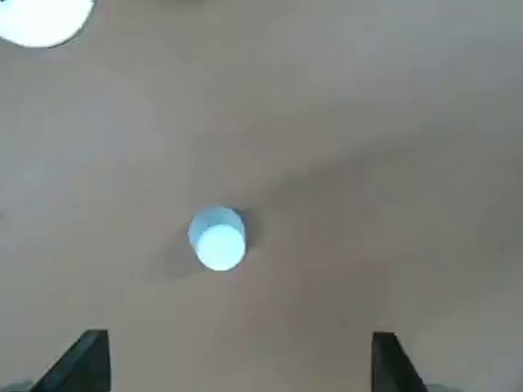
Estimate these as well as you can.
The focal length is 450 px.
gripper lateral delta to the blue cup near (218, 238) ... Left: 0.056 meters
forward reach from fingertips to the blue cup near (218, 238) ... 0.375 meters
